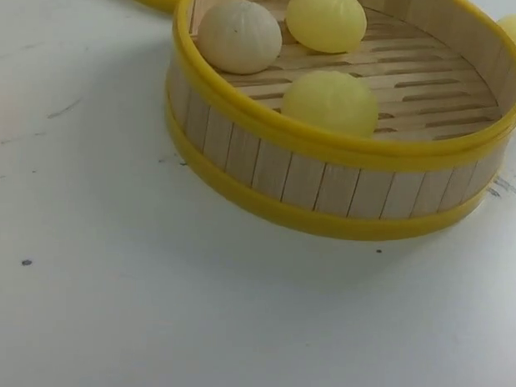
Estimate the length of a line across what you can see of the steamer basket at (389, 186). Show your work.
True size ≈ 18.8 cm
Edges: (174, 54), (509, 138)
Apparent size = √((509 - 174)² + (138 - 54)²) = 345 px
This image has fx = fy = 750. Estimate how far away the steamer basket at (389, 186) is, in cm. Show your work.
Depth = focal length × true size / apparent size = 750 × 18.8 / 345 = 40.9 cm
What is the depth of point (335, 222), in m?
0.40
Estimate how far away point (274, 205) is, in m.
0.40
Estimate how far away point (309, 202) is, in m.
0.39
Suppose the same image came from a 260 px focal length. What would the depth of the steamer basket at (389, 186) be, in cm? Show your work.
Depth = focal length × true size / apparent size = 260 × 18.8 / 345 = 14.2 cm
